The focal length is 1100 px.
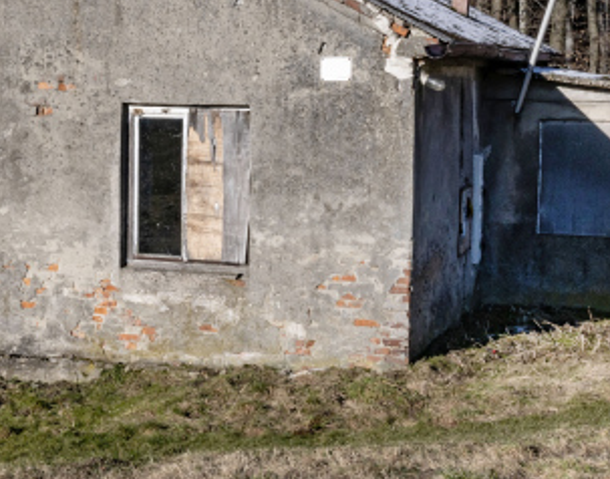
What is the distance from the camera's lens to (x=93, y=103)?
10.4 meters

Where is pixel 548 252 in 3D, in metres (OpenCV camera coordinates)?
(2.69, 0.13, 12.89)

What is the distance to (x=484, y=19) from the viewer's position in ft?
53.6

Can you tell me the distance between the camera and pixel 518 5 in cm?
2498

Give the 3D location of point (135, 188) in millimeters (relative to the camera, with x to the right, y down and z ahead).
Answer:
(-1599, -484, 10362)

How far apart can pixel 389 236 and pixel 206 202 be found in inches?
68.3

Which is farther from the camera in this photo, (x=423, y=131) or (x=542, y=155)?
(x=542, y=155)

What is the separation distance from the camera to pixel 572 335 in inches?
450

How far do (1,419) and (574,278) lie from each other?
6.56 m

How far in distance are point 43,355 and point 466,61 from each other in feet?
17.0

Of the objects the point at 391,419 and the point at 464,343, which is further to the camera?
the point at 464,343

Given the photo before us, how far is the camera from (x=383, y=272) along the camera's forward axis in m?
9.96

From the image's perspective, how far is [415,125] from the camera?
9.80 meters

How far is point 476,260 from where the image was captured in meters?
12.9

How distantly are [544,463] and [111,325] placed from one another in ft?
15.2

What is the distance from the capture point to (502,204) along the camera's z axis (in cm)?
1298

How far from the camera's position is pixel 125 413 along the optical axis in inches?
378

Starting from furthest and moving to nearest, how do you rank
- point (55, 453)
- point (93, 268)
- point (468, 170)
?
1. point (468, 170)
2. point (93, 268)
3. point (55, 453)

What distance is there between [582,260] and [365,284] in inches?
147

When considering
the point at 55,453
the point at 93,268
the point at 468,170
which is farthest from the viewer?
the point at 468,170

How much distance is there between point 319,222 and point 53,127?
2.75 metres

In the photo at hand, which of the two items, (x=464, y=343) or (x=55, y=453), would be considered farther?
(x=464, y=343)

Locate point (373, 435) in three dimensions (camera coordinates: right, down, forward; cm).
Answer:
(52, 153, 891)
